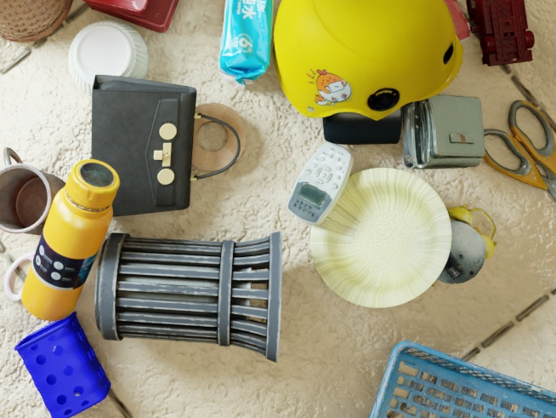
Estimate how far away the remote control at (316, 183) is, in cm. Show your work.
Edges: (341, 146), (300, 218)
Real span across the view ~ 11.3 cm
Apparent span = sqrt((341 - 300)**2 + (218 - 146)**2) = 83 px
Focal length ~ 780 px
Distance from the camera = focal length * real span / apparent span = 780 * 11.3 / 83 = 106.2 cm
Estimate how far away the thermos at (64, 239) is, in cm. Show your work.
Edges: (99, 160), (41, 319)
Real span across the view ~ 21.5 cm
Apparent span = sqrt((99 - 41)**2 + (319 - 160)**2) = 169 px
Distance from the camera = focal length * real span / apparent span = 780 * 21.5 / 169 = 99.2 cm
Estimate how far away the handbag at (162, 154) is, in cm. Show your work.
Edges: (91, 141), (238, 141)
Real span across the view ~ 19.5 cm
Apparent span = 238 - 91 = 147 px
Distance from the camera = focal length * real span / apparent span = 780 * 19.5 / 147 = 103.5 cm
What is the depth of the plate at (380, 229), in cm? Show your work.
Edges: (309, 239), (452, 239)
Real span across the view ~ 18.9 cm
Apparent span = 452 - 309 = 143 px
Distance from the camera = focal length * real span / apparent span = 780 * 18.9 / 143 = 103.1 cm
